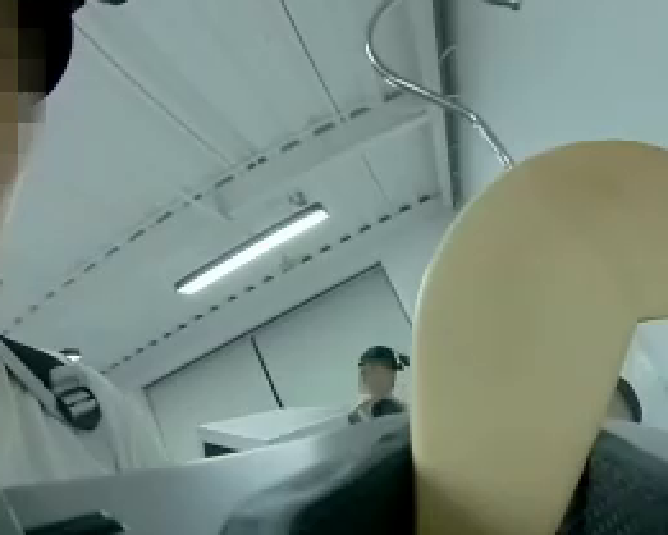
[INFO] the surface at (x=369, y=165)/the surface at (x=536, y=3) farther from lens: The surface at (x=369, y=165).
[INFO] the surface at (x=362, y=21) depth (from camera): 170 centimeters.
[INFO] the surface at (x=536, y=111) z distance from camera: 121 centimeters.
